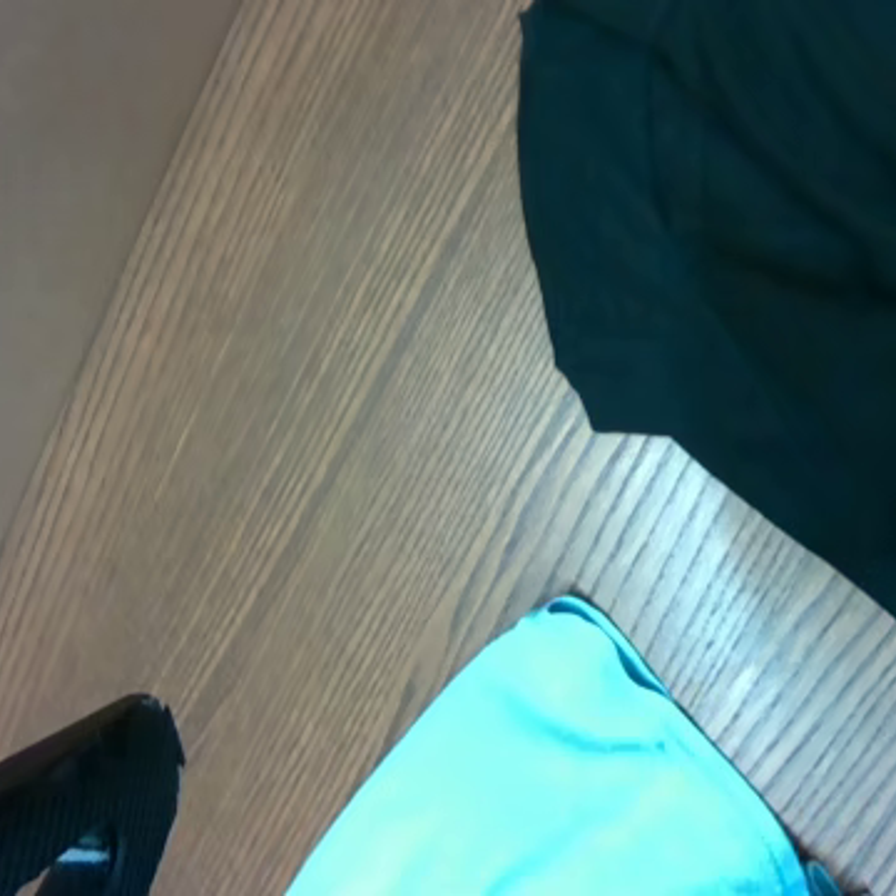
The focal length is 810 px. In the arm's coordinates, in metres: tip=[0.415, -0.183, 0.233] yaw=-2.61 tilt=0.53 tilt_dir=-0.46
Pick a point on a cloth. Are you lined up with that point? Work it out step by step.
Cloth: pixel (551, 787)
Where the gripper would land: (740, 538)
Error right in the picture ≈ -0.079 m
Error up in the picture ≈ -0.110 m
Picture right, in the arm's axes = (cos(yaw), sin(yaw)) = (cos(-2.61), sin(-2.61)) = (-0.862, -0.507)
Picture up, in the arm's axes = (-sin(yaw), cos(yaw)) = (0.507, -0.862)
Move = error right * picture right + error up * picture up = -0.079 * (-0.862, -0.507) + (-0.110) * (0.507, -0.862) = (0.012, 0.135) m
Target = tip + move = (0.415, -0.183) + (0.012, 0.135) = (0.427, -0.048) m
Distance to move = sqrt(0.012^2 + 0.135^2) = 0.136 m
Lined up (within 0.02 m)? 0.136 >= 0.02, so no
